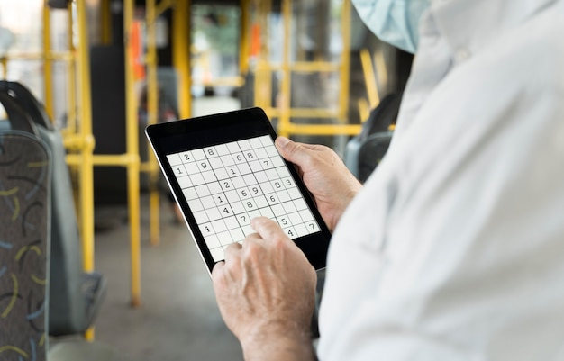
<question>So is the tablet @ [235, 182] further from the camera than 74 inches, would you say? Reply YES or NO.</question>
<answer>NO.</answer>
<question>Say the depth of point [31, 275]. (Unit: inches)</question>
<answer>54.0</answer>
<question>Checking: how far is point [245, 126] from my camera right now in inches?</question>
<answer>45.5</answer>
